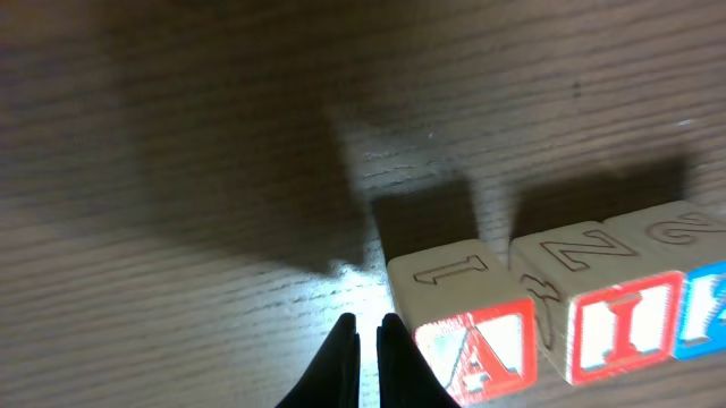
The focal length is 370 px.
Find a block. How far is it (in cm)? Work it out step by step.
Location: (465, 307)
Endpoints: (414, 336), (533, 303)
Size in pixels = sqrt((533 - 414)**2 + (336 - 303)**2) = 123 px
Actual size ~ 2.9 cm
Distance from the camera = focal length * actual size / size in pixels = 370 * 2.9 / 123 = 8.7 cm
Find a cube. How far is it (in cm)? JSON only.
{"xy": [676, 228], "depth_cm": 10.4}
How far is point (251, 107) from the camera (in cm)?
8.7
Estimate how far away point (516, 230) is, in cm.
11.1
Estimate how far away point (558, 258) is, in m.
0.099
